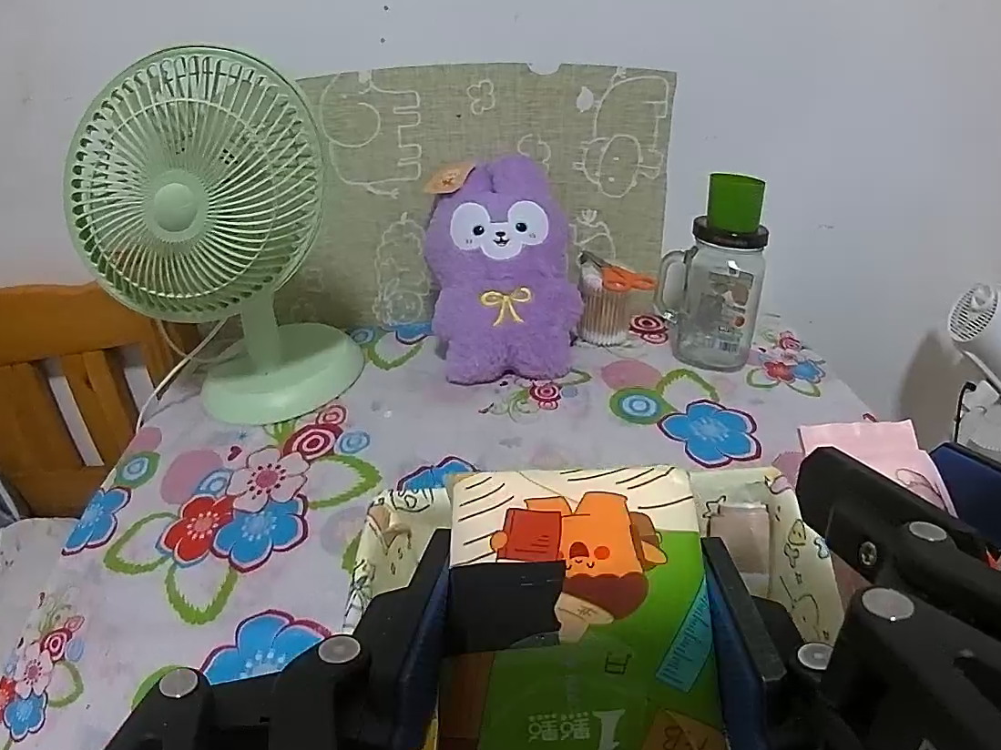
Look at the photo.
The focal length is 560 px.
To bring the cream fabric basket at [797, 566] to the cotton-swab cup, is the motion to the right or to the left in the image?
(A) right
(B) left
(B) left
Against the purple plush toy, is the cream fabric basket at [797, 566] positioned right or left in this shot?
(A) right
(B) left
(A) right
To get to the cream fabric basket at [797, 566] in this view, which way must the green desk fan slide, left or right?
(A) left
(B) right
(B) right
Does the purple plush toy come in narrower than 6 cm?
(A) No
(B) Yes
(A) No
Which is it for the purple plush toy to reach the cream fabric basket at [797, 566]: farther from the camera, or closer to it?
(A) closer
(B) farther
(A) closer
Measured from the camera, is the cream fabric basket at [797, 566] farther or closer than the cotton-swab cup?
(A) closer
(B) farther
(A) closer
depth check: moving the cotton-swab cup to the green desk fan, does it go closer to the camera or farther from it?
(A) farther
(B) closer
(B) closer
